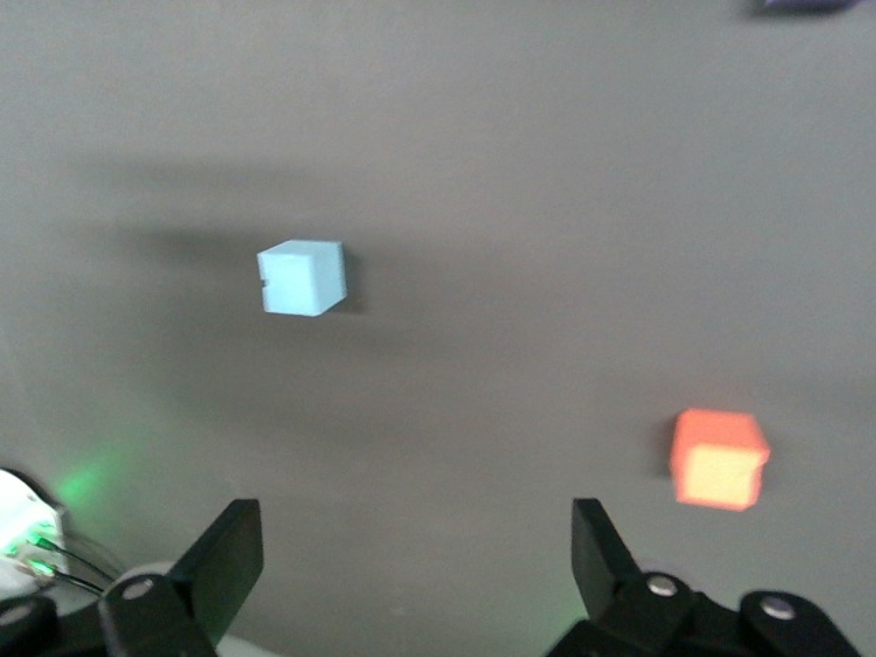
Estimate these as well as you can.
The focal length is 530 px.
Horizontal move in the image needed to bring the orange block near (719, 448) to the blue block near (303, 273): left.
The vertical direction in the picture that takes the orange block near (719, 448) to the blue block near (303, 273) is up.
